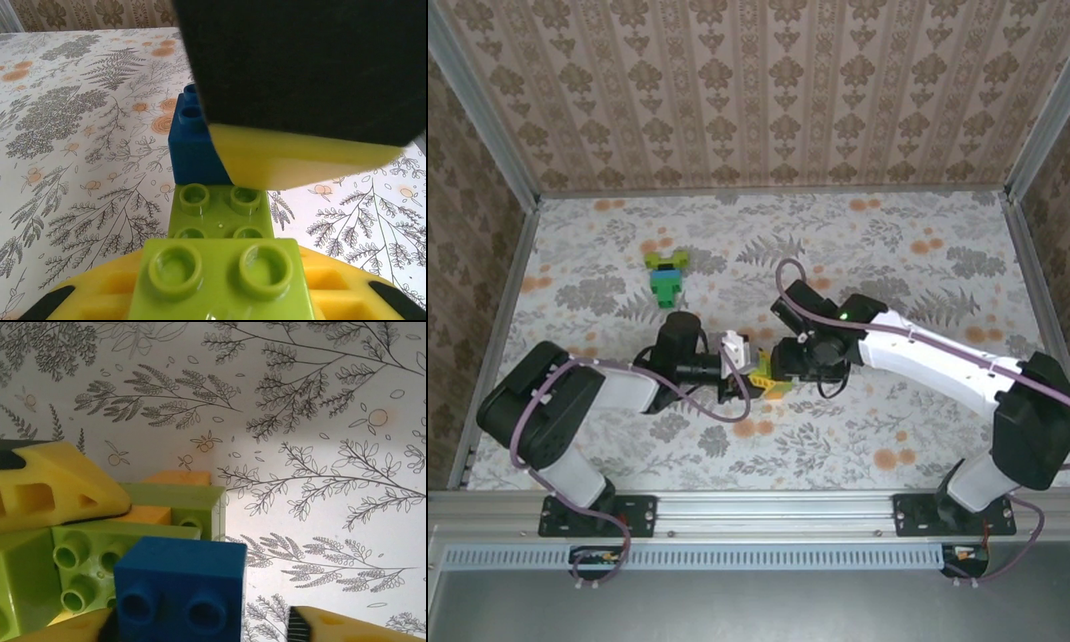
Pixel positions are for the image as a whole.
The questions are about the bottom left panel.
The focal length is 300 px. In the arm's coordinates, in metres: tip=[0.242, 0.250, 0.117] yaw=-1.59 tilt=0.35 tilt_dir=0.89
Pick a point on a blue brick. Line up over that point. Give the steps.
Blue brick: at (181, 620)
Where the gripper would land: (205, 621)
Error right in the image: about -0.001 m
Error up in the image: about 0.012 m
Image right, in the arm's axes = (cos(yaw), sin(yaw)) = (cos(-1.59), sin(-1.59)) = (-0.019, -1.000)
Image up, in the arm's axes = (-sin(yaw), cos(yaw)) = (1.000, -0.019)
Move = error right * image right + error up * image up = -0.001 * (-0.019, -1.000) + 0.012 * (1.000, -0.019) = (0.012, 0.001) m
Goal = tip + move = (0.242, 0.250) + (0.012, 0.001) = (0.254, 0.251) m
Length of the move = sqrt(0.012^2 + 0.001^2) = 0.012 m
Already lined up (within 0.02 m)? 0.012 < 0.02, so yes
